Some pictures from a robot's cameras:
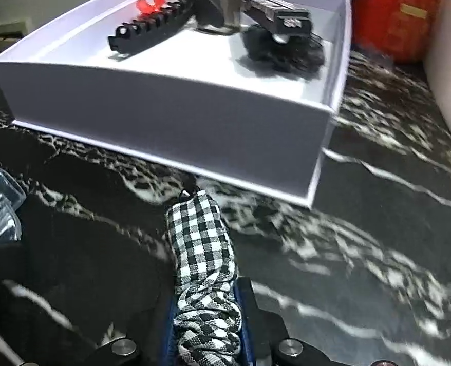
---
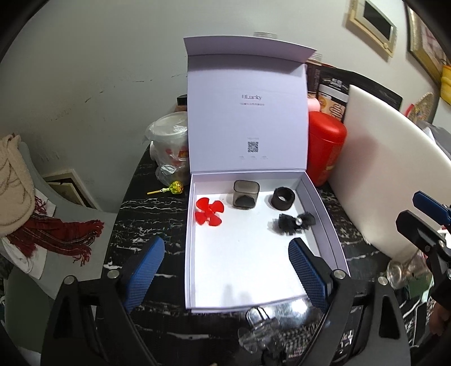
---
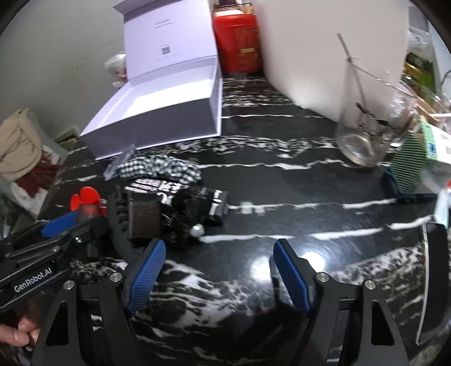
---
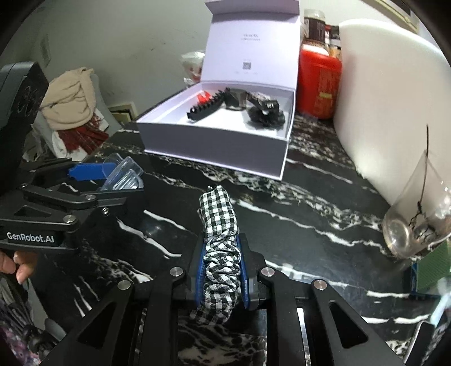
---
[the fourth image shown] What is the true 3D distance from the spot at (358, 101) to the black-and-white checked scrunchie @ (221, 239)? approx. 0.296 m
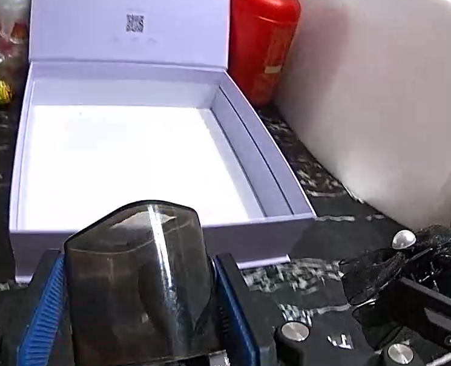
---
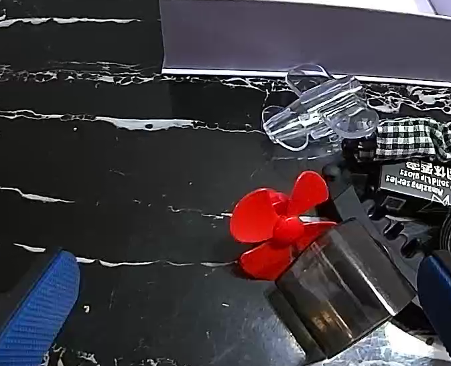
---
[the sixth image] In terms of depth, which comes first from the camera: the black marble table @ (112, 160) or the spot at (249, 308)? the spot at (249, 308)
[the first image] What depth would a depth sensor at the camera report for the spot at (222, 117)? approx. 0.141 m
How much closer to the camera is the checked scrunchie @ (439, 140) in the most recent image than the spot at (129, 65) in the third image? 0.132 m
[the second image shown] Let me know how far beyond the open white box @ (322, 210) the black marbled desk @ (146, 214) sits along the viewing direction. approx. 0.052 m
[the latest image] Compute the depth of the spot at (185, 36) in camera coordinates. approx. 0.231 m
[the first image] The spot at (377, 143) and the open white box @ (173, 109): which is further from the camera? the spot at (377, 143)
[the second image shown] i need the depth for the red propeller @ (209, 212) approx. 0.290 m
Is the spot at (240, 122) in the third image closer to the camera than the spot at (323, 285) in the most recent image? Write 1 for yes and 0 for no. 0
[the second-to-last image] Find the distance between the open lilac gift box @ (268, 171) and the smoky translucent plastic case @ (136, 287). approx. 0.269 m
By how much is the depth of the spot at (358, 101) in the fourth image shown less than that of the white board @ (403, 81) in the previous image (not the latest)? 0.157 m
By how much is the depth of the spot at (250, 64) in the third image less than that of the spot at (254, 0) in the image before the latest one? 0.054 m
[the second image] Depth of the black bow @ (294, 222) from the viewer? approx. 0.268 m
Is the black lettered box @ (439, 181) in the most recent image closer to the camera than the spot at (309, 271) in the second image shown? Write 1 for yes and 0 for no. 0
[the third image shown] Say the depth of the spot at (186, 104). approx. 0.194 m
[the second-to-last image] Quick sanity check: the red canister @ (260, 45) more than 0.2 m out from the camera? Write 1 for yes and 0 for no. 1
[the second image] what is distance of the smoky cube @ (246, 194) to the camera approx. 0.297 m
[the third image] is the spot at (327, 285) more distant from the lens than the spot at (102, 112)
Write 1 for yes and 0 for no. 0
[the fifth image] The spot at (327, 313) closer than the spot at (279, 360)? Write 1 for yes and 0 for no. 0
